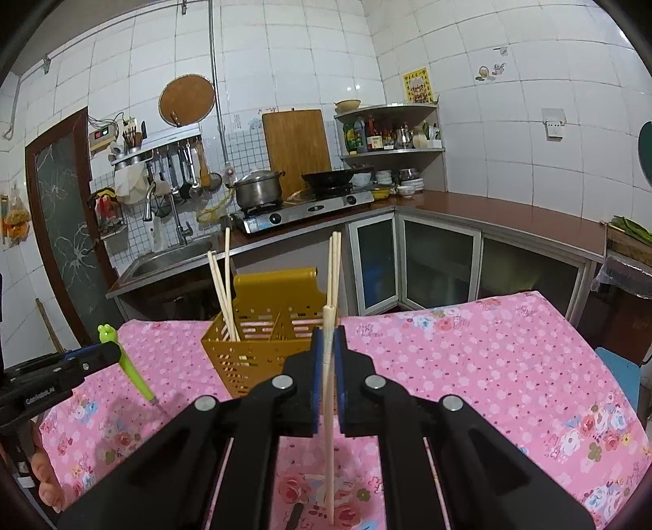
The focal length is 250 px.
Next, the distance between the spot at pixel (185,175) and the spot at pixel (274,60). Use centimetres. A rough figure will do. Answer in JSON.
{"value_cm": 102}
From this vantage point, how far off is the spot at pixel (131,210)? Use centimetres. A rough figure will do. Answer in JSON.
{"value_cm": 118}
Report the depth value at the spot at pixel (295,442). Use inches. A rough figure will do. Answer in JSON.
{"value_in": 10}
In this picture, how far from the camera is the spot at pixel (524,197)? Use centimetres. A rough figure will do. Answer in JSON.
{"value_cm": 108}
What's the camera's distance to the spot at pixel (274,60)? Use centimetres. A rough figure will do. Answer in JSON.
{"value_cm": 128}
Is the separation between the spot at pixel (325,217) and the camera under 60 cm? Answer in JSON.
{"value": false}
